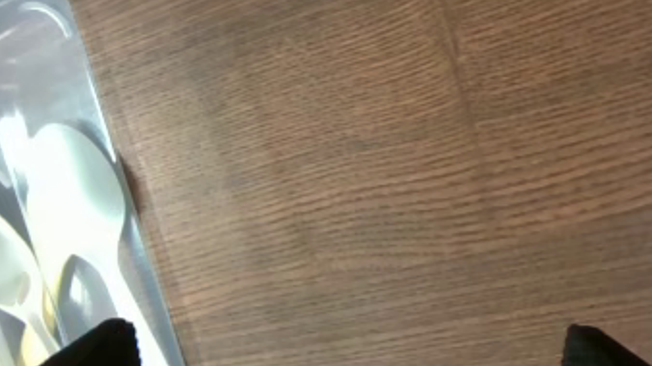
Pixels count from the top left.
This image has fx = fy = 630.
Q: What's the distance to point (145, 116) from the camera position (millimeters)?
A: Around 277 millimeters
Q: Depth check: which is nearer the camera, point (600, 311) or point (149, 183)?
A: Point (600, 311)
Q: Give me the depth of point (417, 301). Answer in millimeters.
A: Around 250 millimeters
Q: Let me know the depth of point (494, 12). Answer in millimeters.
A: Around 221 millimeters
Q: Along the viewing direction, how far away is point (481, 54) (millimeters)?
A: Around 225 millimeters
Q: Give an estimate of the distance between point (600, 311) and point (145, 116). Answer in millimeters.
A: Around 200 millimeters
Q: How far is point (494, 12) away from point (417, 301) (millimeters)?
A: Around 115 millimeters
